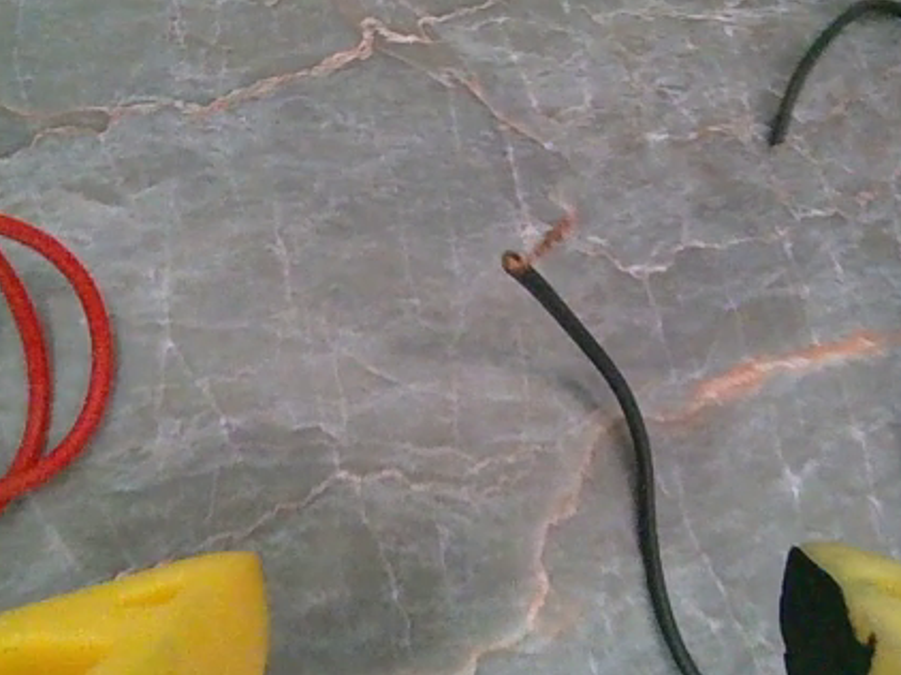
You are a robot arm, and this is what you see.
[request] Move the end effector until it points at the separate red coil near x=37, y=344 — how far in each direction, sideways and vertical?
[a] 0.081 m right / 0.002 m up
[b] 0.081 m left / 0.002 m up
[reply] [b] 0.081 m left / 0.002 m up
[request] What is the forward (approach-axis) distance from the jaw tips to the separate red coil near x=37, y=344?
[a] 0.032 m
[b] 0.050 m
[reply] [b] 0.050 m
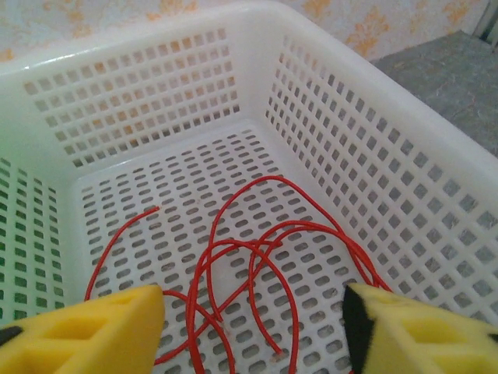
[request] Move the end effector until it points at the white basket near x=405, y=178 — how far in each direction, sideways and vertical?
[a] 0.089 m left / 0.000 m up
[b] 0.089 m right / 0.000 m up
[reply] [b] 0.089 m right / 0.000 m up
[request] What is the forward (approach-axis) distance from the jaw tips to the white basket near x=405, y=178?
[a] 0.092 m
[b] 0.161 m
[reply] [a] 0.092 m
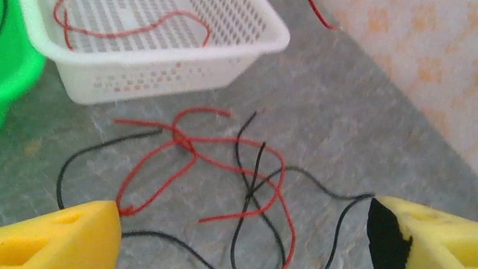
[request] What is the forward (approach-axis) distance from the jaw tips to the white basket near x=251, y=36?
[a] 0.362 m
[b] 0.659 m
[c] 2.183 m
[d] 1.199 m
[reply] [a] 0.362 m
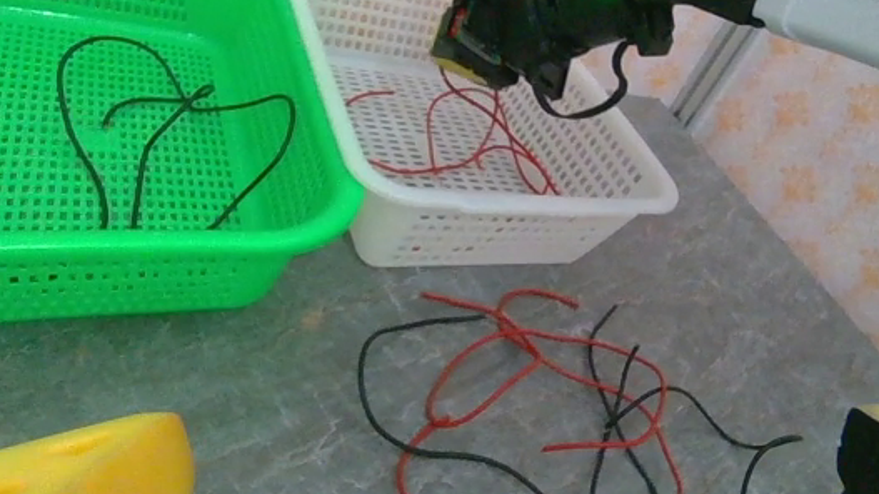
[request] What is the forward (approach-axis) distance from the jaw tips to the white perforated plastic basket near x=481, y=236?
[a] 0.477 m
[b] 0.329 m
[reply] [b] 0.329 m
